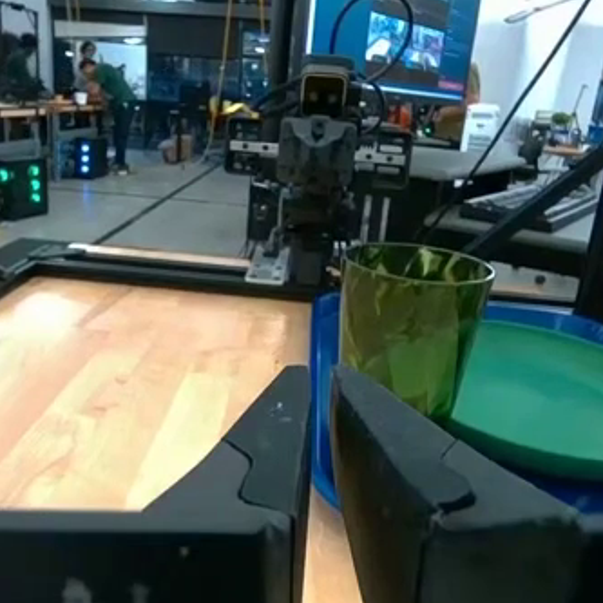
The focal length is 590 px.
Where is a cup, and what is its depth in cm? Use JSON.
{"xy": [415, 287], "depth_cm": 31.5}
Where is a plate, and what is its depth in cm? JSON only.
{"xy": [569, 411], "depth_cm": 50.4}
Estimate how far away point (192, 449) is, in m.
0.428
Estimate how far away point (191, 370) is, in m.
0.552
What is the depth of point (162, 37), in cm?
511.0
